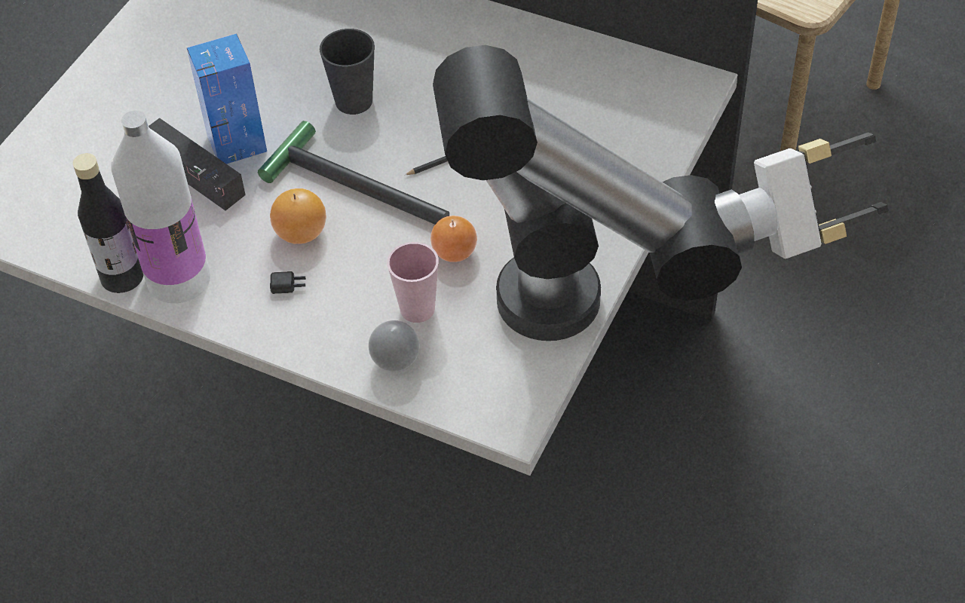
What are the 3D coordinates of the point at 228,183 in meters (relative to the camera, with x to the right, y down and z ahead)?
(-0.358, -0.166, 2.266)

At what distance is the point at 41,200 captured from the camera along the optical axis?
231.9 centimetres

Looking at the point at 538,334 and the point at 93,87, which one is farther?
the point at 93,87

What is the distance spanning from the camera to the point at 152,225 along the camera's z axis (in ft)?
6.782

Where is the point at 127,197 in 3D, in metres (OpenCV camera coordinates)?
(-0.449, -0.132, 2.034)

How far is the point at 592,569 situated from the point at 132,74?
3.508 feet

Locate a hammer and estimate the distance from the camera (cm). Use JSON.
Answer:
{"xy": [342, 176], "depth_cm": 229.9}

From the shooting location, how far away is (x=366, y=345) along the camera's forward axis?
2.141m

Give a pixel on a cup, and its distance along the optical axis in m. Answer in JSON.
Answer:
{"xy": [415, 280], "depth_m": 2.078}

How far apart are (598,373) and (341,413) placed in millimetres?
457

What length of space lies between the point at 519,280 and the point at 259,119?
47.5 cm

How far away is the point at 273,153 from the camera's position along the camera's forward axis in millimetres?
2332

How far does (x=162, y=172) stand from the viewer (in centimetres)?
201.2

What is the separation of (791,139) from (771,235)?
3.019 feet

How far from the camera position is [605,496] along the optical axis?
2691mm

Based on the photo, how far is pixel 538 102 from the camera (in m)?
2.410

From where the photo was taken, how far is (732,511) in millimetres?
2666

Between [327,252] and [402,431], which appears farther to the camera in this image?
[402,431]

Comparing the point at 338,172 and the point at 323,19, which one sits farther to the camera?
the point at 323,19
